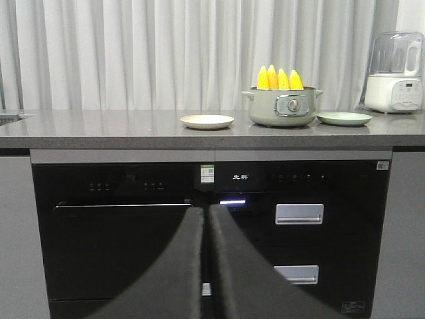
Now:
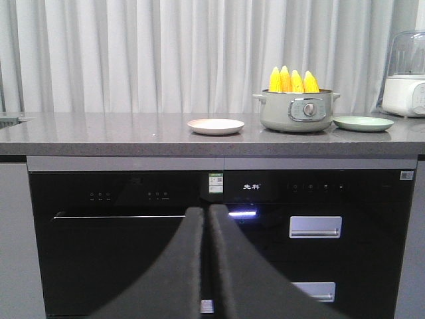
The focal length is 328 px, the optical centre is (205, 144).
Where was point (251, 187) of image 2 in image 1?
[240, 177]
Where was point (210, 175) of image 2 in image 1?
[202, 167]
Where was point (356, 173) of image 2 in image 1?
[336, 163]
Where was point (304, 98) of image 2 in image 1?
[289, 95]
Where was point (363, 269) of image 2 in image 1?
[344, 253]
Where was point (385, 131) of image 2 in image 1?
[364, 125]
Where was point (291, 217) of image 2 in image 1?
[277, 205]
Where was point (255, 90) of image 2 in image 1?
[245, 87]
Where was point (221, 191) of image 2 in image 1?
[212, 181]
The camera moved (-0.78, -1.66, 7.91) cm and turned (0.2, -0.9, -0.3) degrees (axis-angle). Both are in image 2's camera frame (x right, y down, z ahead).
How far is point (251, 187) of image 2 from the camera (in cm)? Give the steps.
Match in image 1: (240, 177)
Lens distortion: small
With the camera's turn undone = (240, 177) rotated by (-0.2, 0.9, 0.3) degrees = (245, 178)
Shift in y = 178 - 187 = -9 px, too small to triangulate
Depth ≈ 99.2 cm
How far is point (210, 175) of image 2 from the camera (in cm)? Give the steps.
Match in image 1: (202, 167)
Lens distortion: small
With the camera's turn undone = (202, 167) rotated by (-0.2, 0.9, 0.3) degrees = (207, 168)
Shift in y = 168 - 175 = -7 px, too small to triangulate
Depth ≈ 96.8 cm
